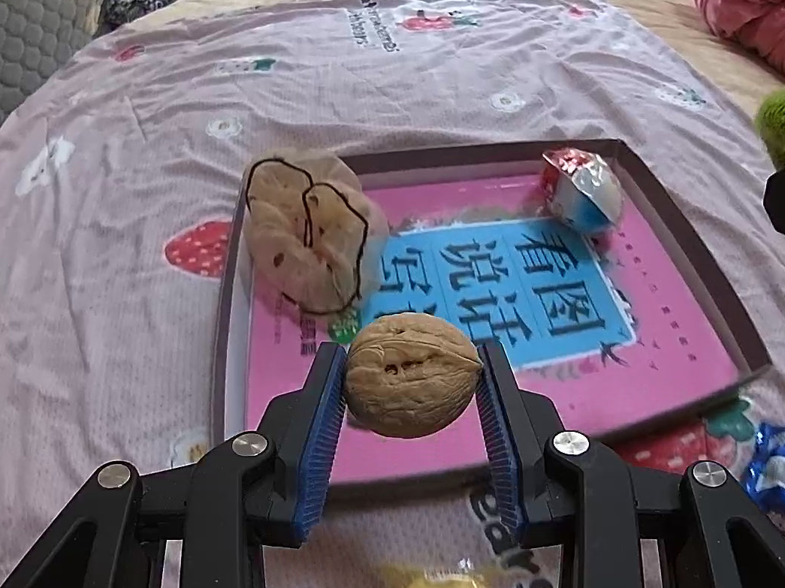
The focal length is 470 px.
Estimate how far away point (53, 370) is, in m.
0.222
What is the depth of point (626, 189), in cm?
35.0
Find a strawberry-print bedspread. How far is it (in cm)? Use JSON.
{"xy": [47, 323], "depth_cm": 24.7}
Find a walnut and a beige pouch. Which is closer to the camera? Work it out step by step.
Walnut: at (412, 375), depth ~ 10.2 cm
Beige pouch: at (310, 240), depth ~ 27.0 cm
Depths: 10.2 < 27.0
Answer: walnut
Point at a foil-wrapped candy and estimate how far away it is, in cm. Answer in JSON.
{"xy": [581, 191], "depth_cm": 28.8}
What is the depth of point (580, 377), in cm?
24.0
